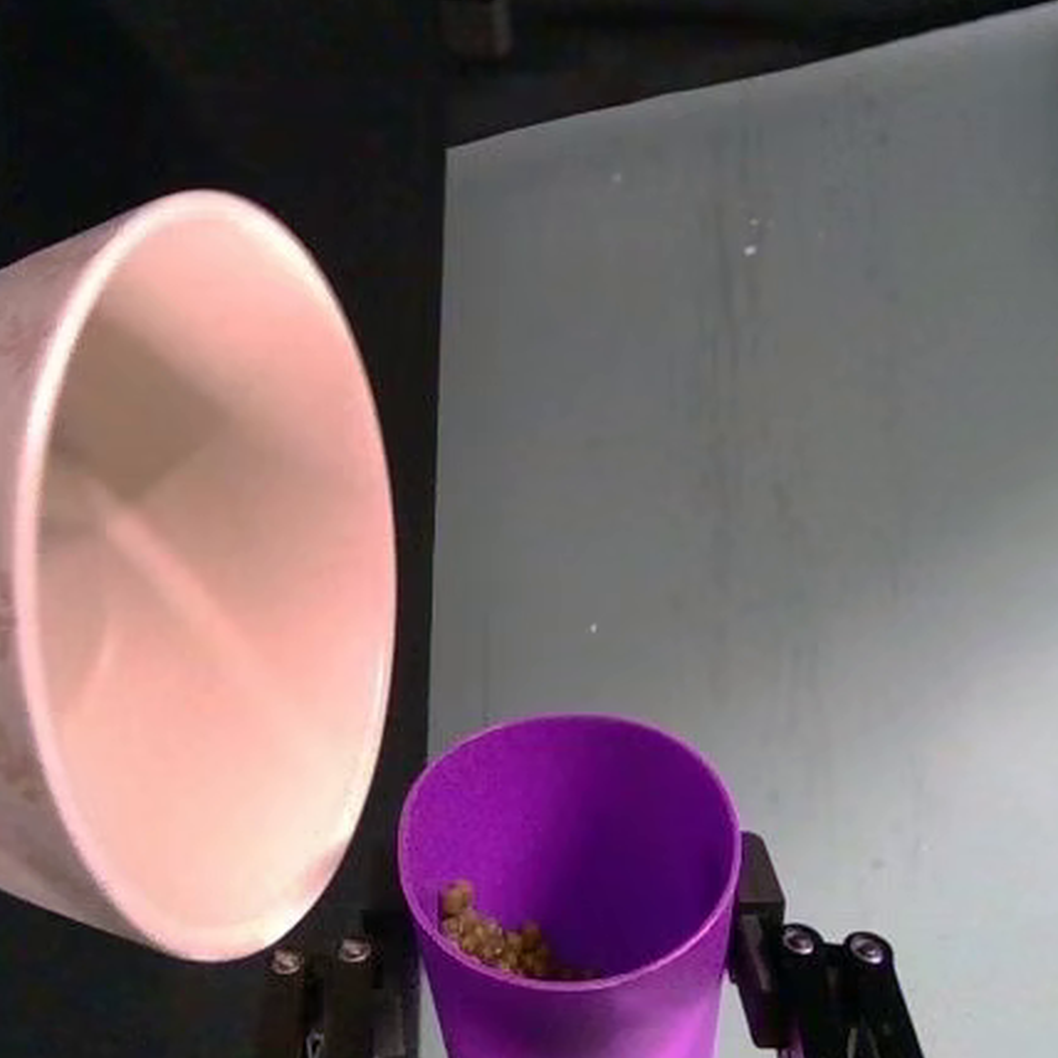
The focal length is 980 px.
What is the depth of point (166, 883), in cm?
17.0
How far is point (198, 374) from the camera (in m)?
0.216
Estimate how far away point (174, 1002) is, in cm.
27.4
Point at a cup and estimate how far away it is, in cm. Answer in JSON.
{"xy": [11, 478], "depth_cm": 11.8}
